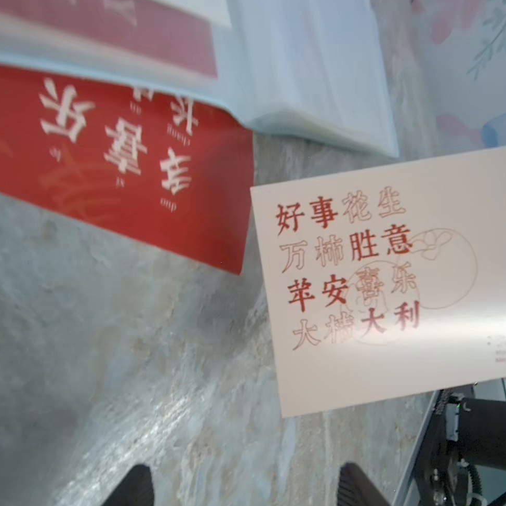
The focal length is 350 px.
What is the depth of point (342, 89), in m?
0.257
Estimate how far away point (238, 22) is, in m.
0.169
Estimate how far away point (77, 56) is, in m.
0.114
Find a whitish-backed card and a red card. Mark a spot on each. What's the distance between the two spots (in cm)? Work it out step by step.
Whitish-backed card: pixel (432, 280), depth ≈ 15.1 cm
Red card: pixel (137, 161), depth ≈ 14.3 cm
Offset in the image plane ≈ 13.4 cm
Depth offset = 15.1 - 14.3 = 0.8 cm
Distance = √(offset in the image plane² + depth offset²) = √(13.4² + 0.8²) = 13.4 cm
